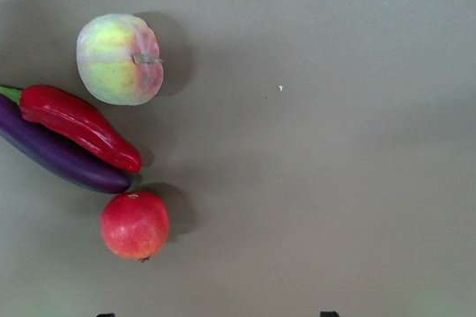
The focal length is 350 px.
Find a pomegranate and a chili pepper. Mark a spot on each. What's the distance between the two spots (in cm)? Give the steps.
Pomegranate: pixel (135, 224), depth ≈ 38.0 cm
Chili pepper: pixel (79, 125), depth ≈ 35.0 cm
Difference across the image ≈ 11.5 cm
Depth difference = 38.0 - 35.0 = 3.0 cm
Distance = √(difference across the image² + depth difference²) = √(11.5² + 3.0²) = 11.9 cm
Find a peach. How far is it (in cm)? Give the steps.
Location: (119, 58)
Edge pixels: (77, 68), (160, 52)
Size in pixels = √((160 - 77)² + (68 - 52)²) = 85 px
True size ≈ 7.3 cm
Distance = focal length × true size / size in pixels = 350 × 7.3 / 85 = 30.1 cm
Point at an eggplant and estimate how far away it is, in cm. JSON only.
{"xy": [48, 146], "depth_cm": 34.8}
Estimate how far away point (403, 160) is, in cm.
36.7
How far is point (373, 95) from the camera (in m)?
0.34
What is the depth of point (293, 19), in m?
0.31
